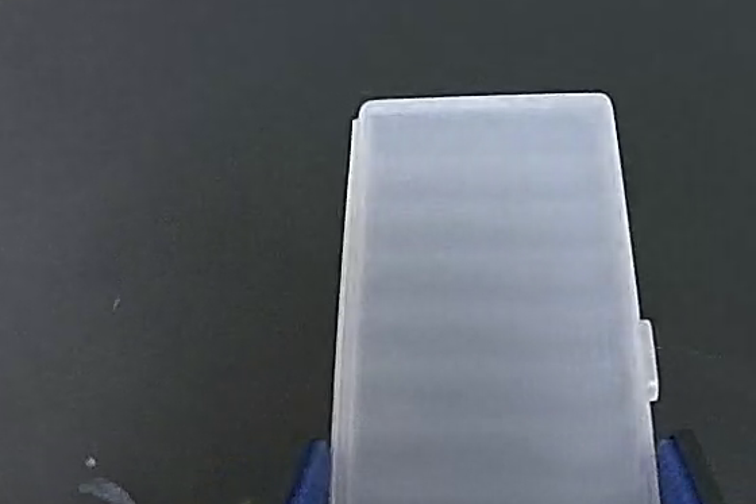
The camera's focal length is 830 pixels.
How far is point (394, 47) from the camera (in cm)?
21.4
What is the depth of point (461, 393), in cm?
12.7
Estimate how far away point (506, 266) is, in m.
0.14
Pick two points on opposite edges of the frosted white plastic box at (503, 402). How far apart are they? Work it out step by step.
True size ≈ 5.0 cm
Opposite edges: (333, 406), (652, 399)
Apparent size = √((652 - 333)² + (406 - 399)²) = 319 px
